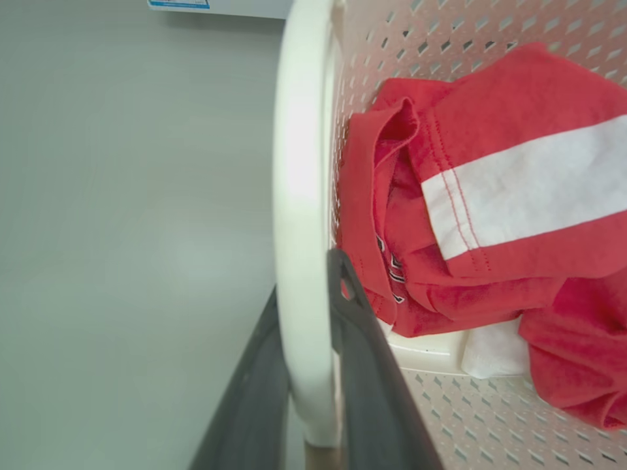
Estimate, in the real 3D scene, the distance from point (156, 19) to point (519, 373). In centimetres, please.

approx. 36.0 cm

Looking at this photo, what's the depth of point (141, 269) in centimetres?

approx. 23.0 cm

What distance is point (31, 418) from the camera at in centimetres?

approx. 22.2 cm

Tell me: point (156, 19) or point (519, 373), which is nearer the camera?

point (519, 373)

